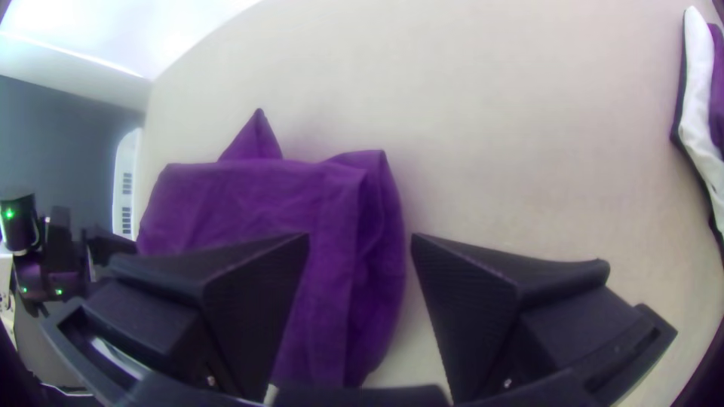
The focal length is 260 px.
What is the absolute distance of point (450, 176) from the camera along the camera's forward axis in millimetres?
167

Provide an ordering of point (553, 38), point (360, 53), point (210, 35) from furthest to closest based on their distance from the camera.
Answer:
point (210, 35) → point (360, 53) → point (553, 38)

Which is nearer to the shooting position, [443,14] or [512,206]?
[512,206]

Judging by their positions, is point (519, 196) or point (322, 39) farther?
point (322, 39)

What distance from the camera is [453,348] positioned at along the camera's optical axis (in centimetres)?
6.6

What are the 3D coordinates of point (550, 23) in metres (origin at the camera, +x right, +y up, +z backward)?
(0.148, 0.118, -0.139)

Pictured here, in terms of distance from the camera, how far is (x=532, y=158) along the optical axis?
0.469ft

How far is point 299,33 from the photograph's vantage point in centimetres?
24.4

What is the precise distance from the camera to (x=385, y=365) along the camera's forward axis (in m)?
0.166

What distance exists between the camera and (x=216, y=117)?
0.960ft

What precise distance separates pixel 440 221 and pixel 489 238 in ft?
0.116

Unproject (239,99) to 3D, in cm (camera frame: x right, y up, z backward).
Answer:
(-14.6, 8.6, -27.4)

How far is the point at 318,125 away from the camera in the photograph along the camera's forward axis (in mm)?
217

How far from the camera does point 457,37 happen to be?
0.566ft

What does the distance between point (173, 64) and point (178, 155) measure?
10.27 inches

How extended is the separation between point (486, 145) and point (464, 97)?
0.122ft

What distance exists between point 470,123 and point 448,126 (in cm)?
1.6

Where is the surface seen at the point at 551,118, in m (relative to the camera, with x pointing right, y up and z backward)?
(0.128, 0.037, -0.139)

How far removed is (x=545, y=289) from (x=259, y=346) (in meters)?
0.078

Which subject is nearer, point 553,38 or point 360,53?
point 553,38

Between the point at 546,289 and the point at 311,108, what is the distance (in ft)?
0.714

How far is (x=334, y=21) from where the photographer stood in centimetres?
22.6

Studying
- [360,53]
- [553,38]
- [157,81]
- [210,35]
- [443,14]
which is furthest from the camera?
[157,81]
